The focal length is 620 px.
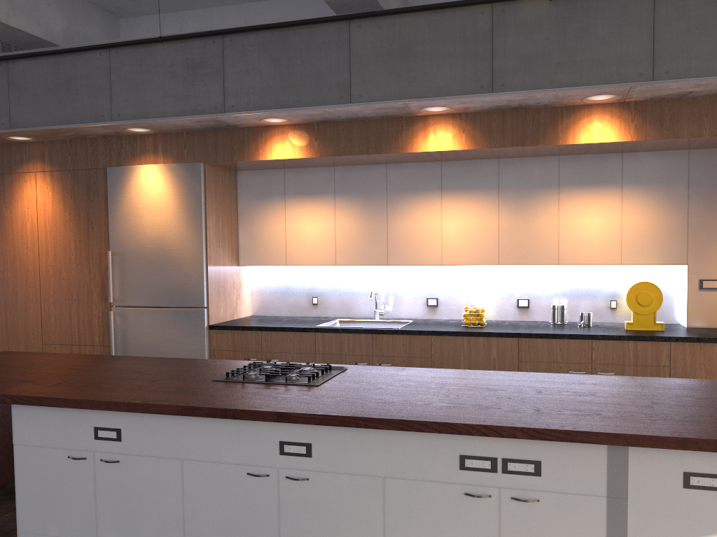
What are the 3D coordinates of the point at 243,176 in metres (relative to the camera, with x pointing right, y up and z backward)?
(-1.33, 0.99, -5.81)

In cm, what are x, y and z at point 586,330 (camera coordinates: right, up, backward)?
(155, -37, -478)

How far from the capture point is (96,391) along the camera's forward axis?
323 cm

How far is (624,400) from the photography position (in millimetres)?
2928

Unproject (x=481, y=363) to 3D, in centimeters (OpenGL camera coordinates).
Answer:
(74, -63, -477)

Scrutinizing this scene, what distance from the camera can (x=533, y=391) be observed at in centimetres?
312

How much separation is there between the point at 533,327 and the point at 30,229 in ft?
15.3

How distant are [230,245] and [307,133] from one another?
1.35m

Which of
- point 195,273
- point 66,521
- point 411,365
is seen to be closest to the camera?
point 66,521

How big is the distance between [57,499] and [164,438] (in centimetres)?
76

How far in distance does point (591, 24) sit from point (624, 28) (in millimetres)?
207

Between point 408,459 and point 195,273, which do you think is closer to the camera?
point 408,459

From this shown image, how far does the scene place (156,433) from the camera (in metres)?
3.10

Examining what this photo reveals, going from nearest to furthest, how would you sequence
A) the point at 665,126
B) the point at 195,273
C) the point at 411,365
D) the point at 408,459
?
the point at 408,459 < the point at 665,126 < the point at 411,365 < the point at 195,273

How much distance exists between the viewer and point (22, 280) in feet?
19.2

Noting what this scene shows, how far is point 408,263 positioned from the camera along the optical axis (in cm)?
544

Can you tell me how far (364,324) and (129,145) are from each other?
261 centimetres

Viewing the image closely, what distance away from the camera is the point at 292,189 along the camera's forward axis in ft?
18.7

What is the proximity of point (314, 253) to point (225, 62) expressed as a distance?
5.91 ft

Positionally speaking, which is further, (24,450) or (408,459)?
(24,450)

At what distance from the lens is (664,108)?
4.34m

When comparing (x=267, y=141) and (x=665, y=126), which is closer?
(x=665, y=126)

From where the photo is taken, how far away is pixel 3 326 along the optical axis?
19.5 feet
